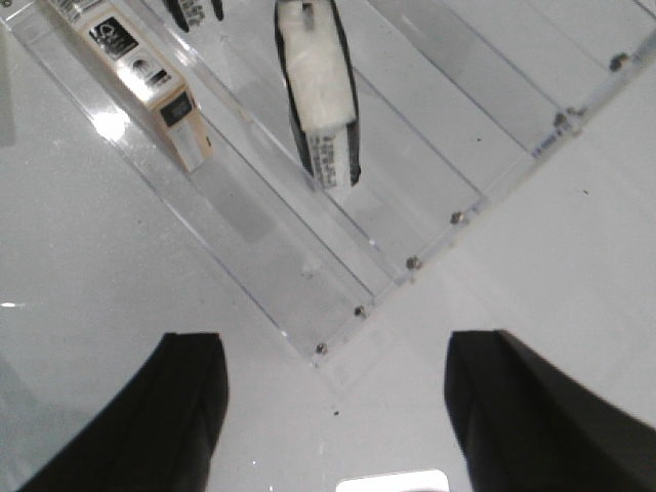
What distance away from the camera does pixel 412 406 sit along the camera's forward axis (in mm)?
303

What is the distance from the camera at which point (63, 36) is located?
13.36 inches

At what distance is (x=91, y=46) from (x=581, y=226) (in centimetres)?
31.0

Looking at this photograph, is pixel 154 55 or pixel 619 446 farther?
pixel 154 55

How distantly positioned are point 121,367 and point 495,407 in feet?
0.865

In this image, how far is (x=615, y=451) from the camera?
69 millimetres

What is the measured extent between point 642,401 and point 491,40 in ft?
0.854

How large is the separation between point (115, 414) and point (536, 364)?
75 mm

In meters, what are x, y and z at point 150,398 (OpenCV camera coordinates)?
(-0.031, 0.029, 0.089)

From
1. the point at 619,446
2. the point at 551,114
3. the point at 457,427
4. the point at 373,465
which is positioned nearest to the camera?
the point at 619,446

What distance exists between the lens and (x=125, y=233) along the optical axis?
0.318m

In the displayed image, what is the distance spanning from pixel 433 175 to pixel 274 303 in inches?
5.34

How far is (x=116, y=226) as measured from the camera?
31.9 cm

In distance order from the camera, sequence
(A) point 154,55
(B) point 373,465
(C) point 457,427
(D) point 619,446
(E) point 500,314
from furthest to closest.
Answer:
(E) point 500,314
(B) point 373,465
(A) point 154,55
(C) point 457,427
(D) point 619,446

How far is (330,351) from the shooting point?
12.12 inches

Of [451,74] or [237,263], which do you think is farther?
[451,74]

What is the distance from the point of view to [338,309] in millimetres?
314

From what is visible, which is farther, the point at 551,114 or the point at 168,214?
the point at 551,114

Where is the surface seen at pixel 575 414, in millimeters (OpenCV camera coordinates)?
(38, 27, 78)

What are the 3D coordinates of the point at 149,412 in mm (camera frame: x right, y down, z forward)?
(-30, 30, 85)

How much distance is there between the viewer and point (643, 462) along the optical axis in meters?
0.067

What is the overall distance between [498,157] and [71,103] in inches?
11.35

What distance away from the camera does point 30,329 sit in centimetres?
30.1
